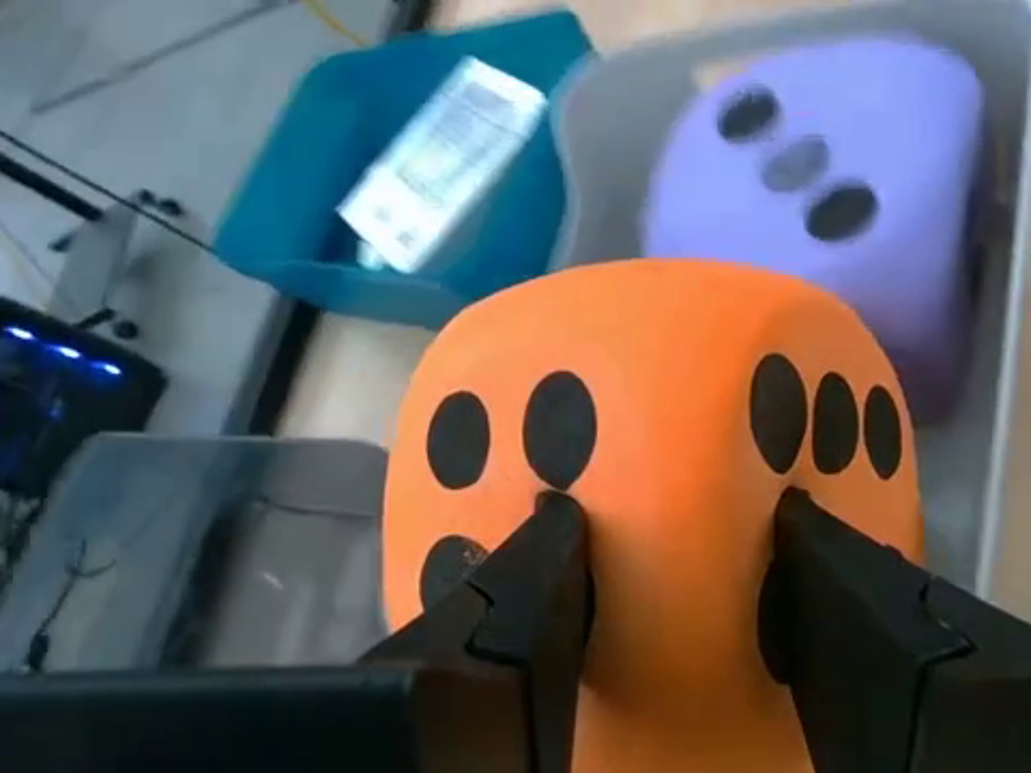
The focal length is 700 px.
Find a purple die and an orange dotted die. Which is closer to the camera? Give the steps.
Purple die: pixel (815, 172), depth: about 16.5 cm
Orange dotted die: pixel (666, 387), depth: about 9.0 cm
Comparison: 9.0 < 16.5
Answer: orange dotted die
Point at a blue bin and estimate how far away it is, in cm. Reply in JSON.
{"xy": [284, 239], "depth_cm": 36.1}
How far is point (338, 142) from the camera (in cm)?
38.0
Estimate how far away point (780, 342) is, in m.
0.100
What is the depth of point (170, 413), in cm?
208.9
